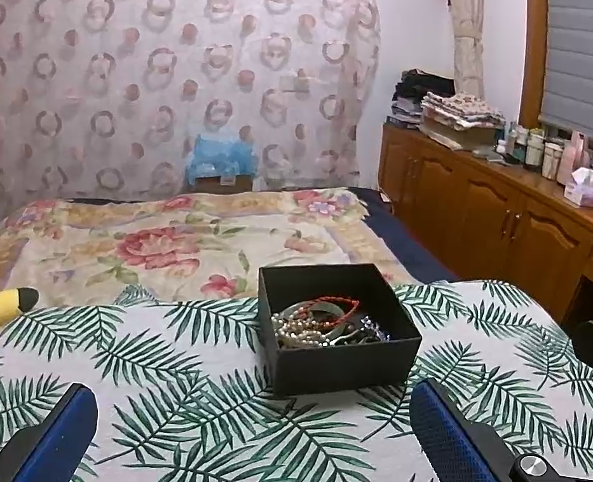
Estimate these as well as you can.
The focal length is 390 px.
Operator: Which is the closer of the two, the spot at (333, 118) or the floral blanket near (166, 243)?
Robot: floral blanket near (166, 243)
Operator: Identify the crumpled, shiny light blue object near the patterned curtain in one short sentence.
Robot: It looks like a blue plastic bag.
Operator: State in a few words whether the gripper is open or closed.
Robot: The gripper is open.
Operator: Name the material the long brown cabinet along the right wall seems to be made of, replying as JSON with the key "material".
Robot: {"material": "wood"}
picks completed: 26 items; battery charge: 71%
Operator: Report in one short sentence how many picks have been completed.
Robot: 26 items have been picked so far.
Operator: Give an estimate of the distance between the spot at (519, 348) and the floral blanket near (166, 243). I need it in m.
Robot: 1.03
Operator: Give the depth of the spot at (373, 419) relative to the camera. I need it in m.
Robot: 0.30
